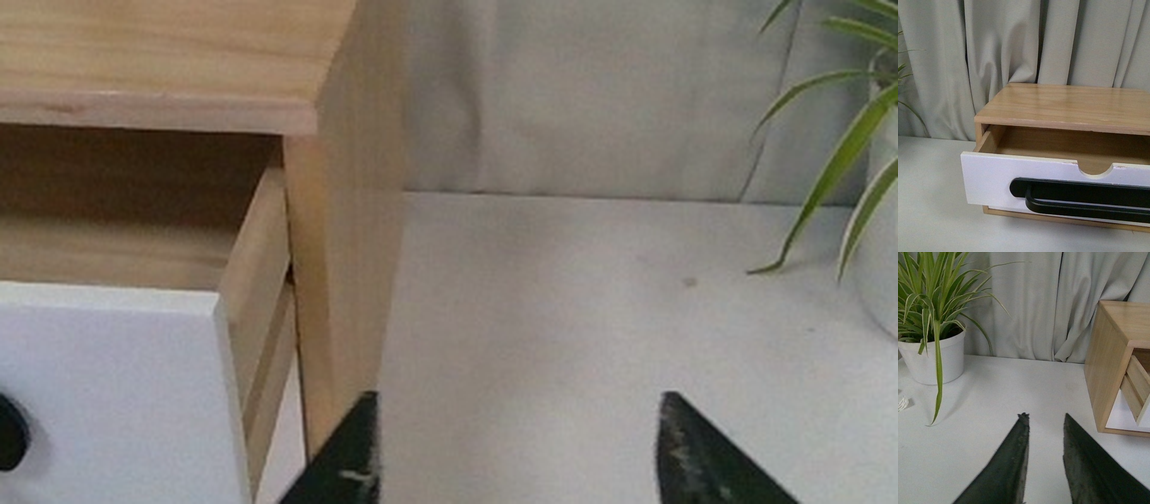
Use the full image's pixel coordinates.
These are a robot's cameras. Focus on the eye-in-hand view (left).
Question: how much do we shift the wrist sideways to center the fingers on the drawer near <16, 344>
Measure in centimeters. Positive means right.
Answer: -10.5

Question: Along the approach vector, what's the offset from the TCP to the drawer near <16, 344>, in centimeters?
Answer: 10.3

